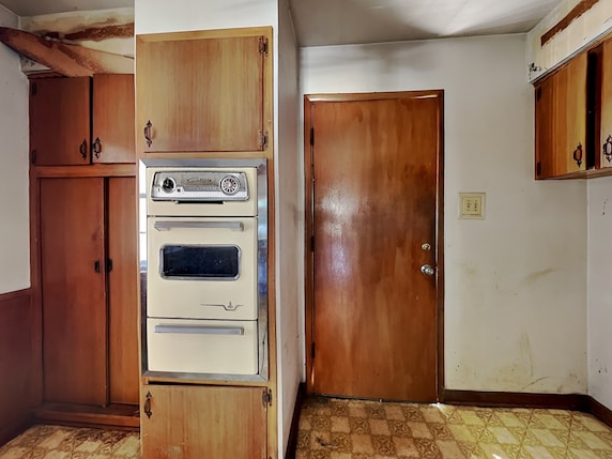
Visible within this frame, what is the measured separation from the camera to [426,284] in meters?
2.10

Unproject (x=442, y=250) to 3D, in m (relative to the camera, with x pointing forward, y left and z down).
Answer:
(2.08, -0.94, 0.15)

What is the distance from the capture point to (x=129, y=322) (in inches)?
75.4

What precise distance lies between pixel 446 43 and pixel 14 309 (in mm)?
3254

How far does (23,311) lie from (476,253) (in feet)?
9.70

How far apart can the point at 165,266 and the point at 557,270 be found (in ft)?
7.94

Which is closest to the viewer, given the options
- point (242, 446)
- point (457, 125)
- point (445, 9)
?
point (242, 446)

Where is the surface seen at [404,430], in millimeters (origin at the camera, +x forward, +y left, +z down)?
(1834, -605, 1222)

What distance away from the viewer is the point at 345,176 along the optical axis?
2.15 metres

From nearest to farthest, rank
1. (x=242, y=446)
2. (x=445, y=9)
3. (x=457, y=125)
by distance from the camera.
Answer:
(x=242, y=446), (x=445, y=9), (x=457, y=125)

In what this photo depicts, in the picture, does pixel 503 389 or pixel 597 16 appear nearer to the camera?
pixel 597 16

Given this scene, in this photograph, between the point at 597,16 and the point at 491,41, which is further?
the point at 491,41

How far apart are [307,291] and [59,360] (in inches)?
65.1

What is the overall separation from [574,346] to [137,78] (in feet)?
9.97

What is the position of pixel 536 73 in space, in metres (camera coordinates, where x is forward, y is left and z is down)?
(1.93, -1.48, -1.00)

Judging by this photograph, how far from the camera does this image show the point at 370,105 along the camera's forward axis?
2118 mm

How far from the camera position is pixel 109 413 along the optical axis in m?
1.89

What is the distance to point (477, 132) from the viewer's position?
206 centimetres

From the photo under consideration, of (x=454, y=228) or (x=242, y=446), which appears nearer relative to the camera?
(x=242, y=446)

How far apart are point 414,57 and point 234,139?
4.95 feet

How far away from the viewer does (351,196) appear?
7.07ft

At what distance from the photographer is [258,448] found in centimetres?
140

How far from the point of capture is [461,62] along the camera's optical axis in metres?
2.06
